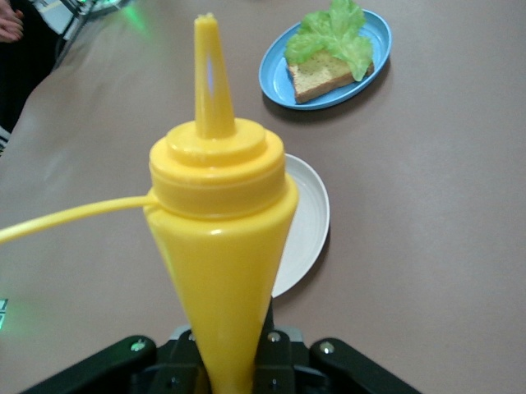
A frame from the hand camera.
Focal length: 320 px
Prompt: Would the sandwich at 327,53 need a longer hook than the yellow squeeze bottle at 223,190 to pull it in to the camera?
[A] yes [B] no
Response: [A]

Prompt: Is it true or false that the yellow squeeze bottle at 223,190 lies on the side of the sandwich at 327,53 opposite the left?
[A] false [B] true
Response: [A]

